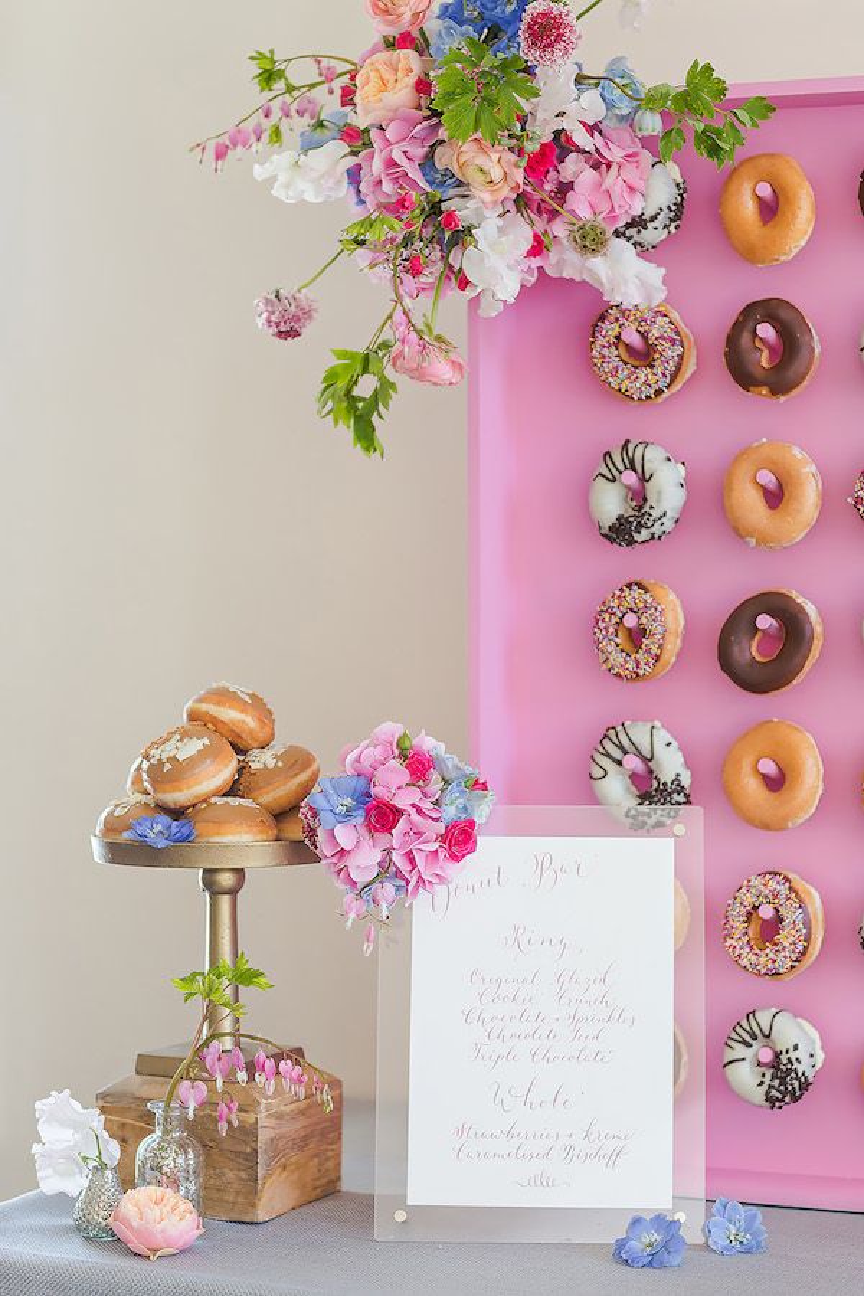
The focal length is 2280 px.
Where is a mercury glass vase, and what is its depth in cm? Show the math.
Pixel: (172, 1155)
Endpoints: (157, 1103), (199, 1214)
Apparent size = √((199 - 157)² + (1214 - 1103)²) = 119 px
True size ≈ 9.3 cm
Depth = focal length × true size / apparent size = 2280 × 9.3 / 119 = 178.2 cm
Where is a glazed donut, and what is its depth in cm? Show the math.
Pixel: (788, 920)
Endpoints: (762, 975), (786, 873)
Apparent size = √((786 - 762)² + (975 - 873)²) = 105 px
True size ≈ 8.7 cm
Depth = focal length × true size / apparent size = 2280 × 8.7 / 105 = 188.9 cm
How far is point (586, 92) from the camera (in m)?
1.857
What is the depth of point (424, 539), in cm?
227.4
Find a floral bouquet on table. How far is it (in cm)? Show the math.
Pixel: (395, 821)
Endpoints: (346, 925), (444, 749)
Apparent size = √((444 - 346)² + (925 - 749)²) = 201 px
True size ≈ 15.8 cm
Depth = focal length × true size / apparent size = 2280 × 15.8 / 201 = 179.2 cm
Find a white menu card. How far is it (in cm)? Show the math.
Pixel: (543, 1027)
Endpoints: (523, 1206), (566, 837)
Apparent size = √((566 - 523)² + (1206 - 837)²) = 371 px
True size ≈ 29.2 cm
Depth = focal length × true size / apparent size = 2280 × 29.2 / 371 = 179.5 cm
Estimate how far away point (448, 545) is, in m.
2.266
